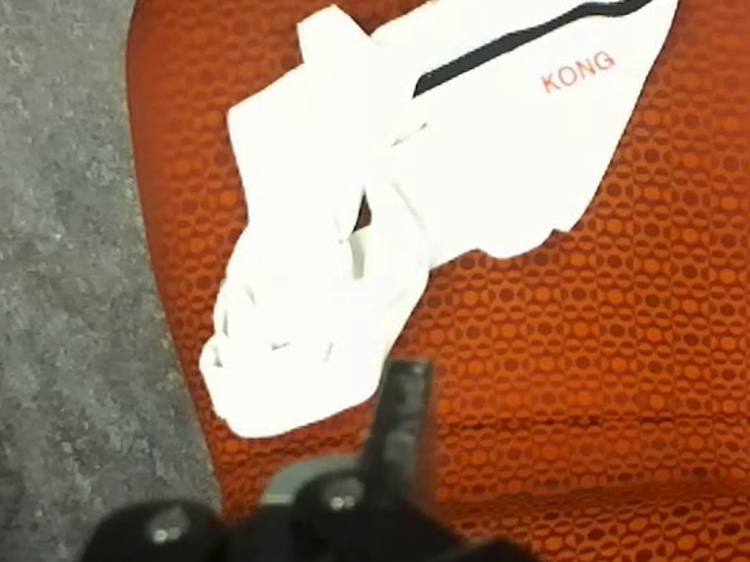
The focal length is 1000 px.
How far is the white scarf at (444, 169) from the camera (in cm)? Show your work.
True size ≈ 23.6 cm
Opposite edges: (314, 13), (517, 256)
Size in pixels = √((517 − 314)² + (256 − 13)²) = 317 px
Depth = focal length × true size ÷ size in pixels = 1000 × 23.6 ÷ 317 = 74.4 cm
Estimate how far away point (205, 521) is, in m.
0.109
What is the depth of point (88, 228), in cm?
130.3
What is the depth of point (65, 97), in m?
1.242
